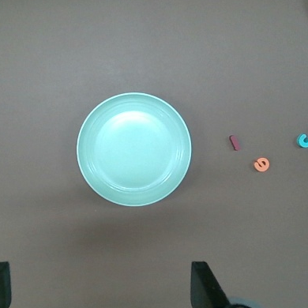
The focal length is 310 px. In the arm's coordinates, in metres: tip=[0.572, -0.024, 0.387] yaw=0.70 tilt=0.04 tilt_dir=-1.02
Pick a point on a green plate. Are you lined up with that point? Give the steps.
Green plate: pixel (134, 149)
Spot straight below the gripper: (116, 160)
Offset right in the image ~ 0.032 m
Offset up in the image ~ 0.018 m
Image right, in the arm's axes = (cos(yaw), sin(yaw)) = (cos(0.70), sin(0.70)) = (0.765, 0.644)
Image up, in the arm's axes = (-sin(yaw), cos(yaw)) = (-0.644, 0.765)
Move = offset right * image right + offset up * image up = 0.032 * (0.765, 0.644) + 0.018 * (-0.644, 0.765) = (0.013, 0.034) m
Target = tip + move = (0.572, -0.024) + (0.013, 0.034) = (0.585, 0.010) m
Length of the move = sqrt(0.013**2 + 0.034**2) = 0.036 m
Lined up (within 0.02 m)? 0.036 >= 0.02, so no
